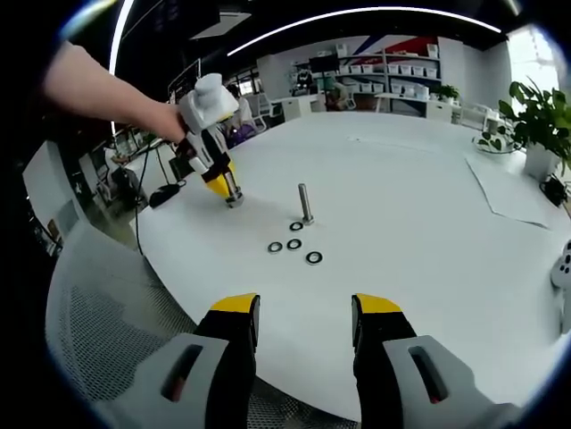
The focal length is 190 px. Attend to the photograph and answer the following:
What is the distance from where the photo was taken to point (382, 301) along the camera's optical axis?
92mm

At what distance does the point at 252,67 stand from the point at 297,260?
6.067 meters

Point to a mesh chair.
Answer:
(107, 340)

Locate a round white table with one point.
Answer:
(419, 179)

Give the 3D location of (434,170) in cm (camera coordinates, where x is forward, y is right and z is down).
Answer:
(32.9, 30.2, -9.6)

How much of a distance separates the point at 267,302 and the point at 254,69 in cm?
608.6

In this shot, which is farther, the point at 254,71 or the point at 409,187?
the point at 254,71

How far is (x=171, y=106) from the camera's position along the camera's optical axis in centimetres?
21.0

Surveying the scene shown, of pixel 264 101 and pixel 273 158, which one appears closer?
pixel 273 158

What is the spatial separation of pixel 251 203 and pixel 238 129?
7.408 feet

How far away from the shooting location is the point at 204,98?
198 millimetres

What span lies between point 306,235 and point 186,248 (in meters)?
0.202

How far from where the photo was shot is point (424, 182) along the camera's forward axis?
0.300m

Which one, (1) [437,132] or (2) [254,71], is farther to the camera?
(2) [254,71]

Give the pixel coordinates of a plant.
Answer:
(535, 121)

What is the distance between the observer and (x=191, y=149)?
243 millimetres

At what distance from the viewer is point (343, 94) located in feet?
10.826

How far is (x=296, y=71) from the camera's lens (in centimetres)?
420.0

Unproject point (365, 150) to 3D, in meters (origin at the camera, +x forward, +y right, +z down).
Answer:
(0.454, 0.176, -0.166)

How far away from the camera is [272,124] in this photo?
335.8 centimetres
